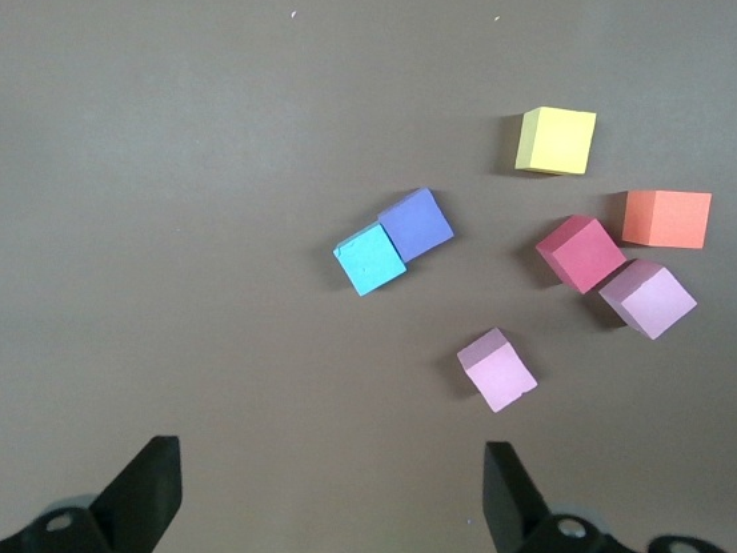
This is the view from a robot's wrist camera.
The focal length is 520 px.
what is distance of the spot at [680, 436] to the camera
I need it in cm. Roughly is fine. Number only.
66

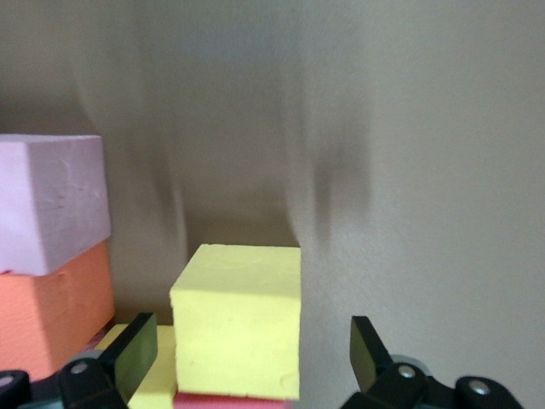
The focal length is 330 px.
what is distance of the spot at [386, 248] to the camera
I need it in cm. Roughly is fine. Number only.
20

